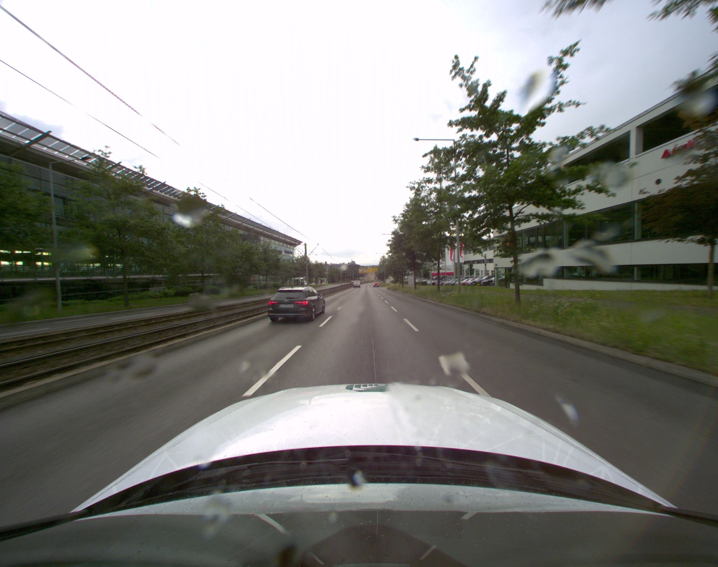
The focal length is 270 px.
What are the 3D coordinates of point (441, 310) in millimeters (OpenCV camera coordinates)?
(4091, 1492, 14176)

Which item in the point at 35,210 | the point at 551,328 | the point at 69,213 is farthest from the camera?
the point at 69,213

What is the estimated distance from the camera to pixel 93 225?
22.1m

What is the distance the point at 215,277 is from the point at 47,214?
3147 cm

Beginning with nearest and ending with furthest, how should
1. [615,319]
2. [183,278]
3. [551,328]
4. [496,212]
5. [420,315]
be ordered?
1. [615,319]
2. [551,328]
3. [496,212]
4. [420,315]
5. [183,278]

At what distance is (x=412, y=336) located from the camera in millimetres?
7506

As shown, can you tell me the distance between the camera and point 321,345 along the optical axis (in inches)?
265

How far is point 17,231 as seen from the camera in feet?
54.7

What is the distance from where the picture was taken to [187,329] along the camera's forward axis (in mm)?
10068

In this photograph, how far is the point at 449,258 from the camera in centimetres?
4621

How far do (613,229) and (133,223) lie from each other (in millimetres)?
53259

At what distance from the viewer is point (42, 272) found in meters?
30.4

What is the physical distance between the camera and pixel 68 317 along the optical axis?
19.2 m

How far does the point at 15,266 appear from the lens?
17.9 meters

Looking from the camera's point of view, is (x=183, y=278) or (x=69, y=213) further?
(x=183, y=278)

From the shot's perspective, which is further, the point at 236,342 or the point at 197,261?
the point at 197,261

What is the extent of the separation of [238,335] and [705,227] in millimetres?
19191

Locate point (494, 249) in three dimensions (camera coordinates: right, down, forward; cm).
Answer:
(592, -143, 1215)

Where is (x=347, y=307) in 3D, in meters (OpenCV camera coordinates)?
(-1.07, 1.61, 17.20)

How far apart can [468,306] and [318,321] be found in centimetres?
780

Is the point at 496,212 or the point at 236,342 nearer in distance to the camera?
the point at 236,342

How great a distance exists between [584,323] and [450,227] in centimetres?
1577

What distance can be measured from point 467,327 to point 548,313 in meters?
2.56
